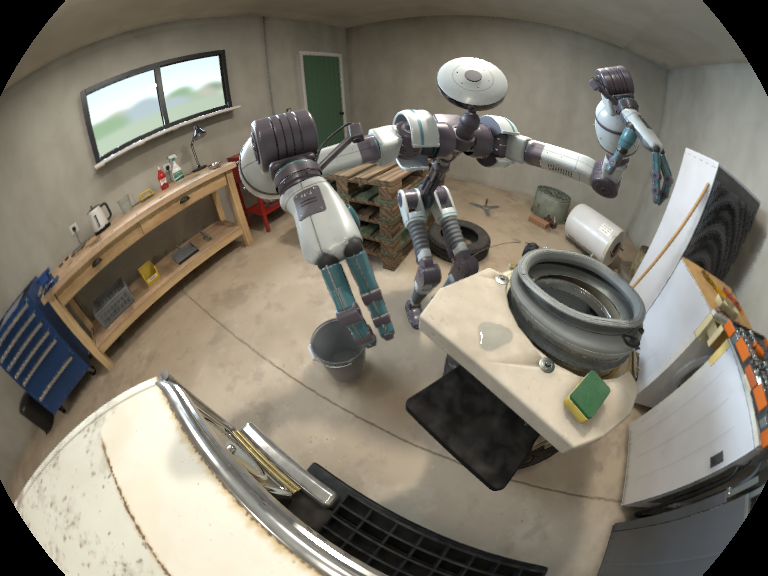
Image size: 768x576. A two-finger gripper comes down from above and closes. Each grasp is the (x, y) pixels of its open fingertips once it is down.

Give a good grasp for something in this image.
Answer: [[572, 383], [597, 413]]

